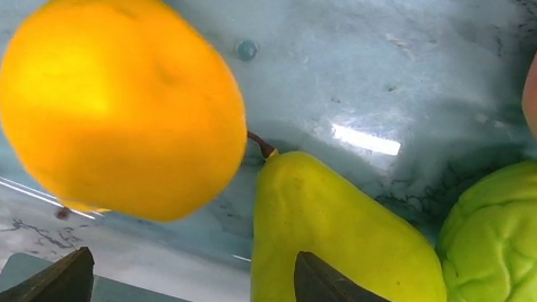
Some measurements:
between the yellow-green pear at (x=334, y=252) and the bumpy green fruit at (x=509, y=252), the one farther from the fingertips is the bumpy green fruit.
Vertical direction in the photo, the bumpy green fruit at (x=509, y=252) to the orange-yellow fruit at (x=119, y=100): up.
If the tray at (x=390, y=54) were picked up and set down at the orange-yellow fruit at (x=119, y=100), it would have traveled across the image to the left.
